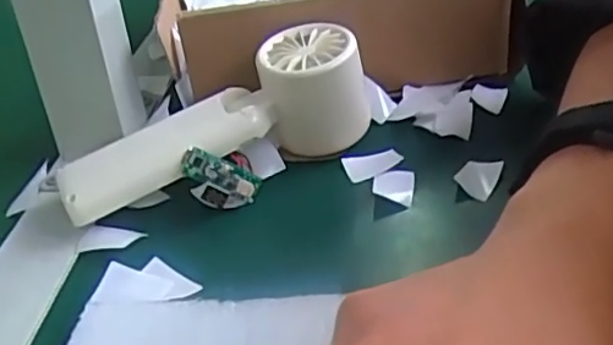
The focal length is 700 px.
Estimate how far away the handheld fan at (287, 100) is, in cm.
36.2
